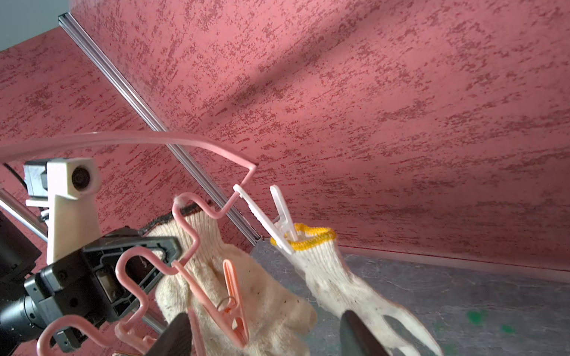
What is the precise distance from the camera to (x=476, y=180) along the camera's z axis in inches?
15.83

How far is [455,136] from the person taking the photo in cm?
37.4

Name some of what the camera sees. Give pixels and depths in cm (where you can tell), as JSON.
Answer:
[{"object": "beige glove", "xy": [217, 271], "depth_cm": 21.2}, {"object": "yellow-cuffed glove", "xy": [336, 286], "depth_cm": 23.3}, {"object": "pink clip", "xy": [231, 305]}]

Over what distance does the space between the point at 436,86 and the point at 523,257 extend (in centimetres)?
33.4

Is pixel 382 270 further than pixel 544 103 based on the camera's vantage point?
Yes

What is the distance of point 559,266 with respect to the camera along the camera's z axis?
42.5 centimetres

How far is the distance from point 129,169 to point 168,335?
86.8 cm

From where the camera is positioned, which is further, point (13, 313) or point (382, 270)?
point (382, 270)

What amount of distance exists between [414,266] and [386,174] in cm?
21.9

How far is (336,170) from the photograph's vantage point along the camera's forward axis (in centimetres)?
54.3

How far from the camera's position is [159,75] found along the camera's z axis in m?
0.662

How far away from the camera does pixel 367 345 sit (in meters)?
0.076

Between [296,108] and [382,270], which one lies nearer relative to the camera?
[296,108]

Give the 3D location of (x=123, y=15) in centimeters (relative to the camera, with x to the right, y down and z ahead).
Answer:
(-38.8, -36.2, 57.4)

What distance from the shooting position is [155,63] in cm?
63.4

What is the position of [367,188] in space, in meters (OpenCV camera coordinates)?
(0.166, 0.020, 0.532)

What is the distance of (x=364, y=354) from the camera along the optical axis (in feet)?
0.241

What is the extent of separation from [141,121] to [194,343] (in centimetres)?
83.5
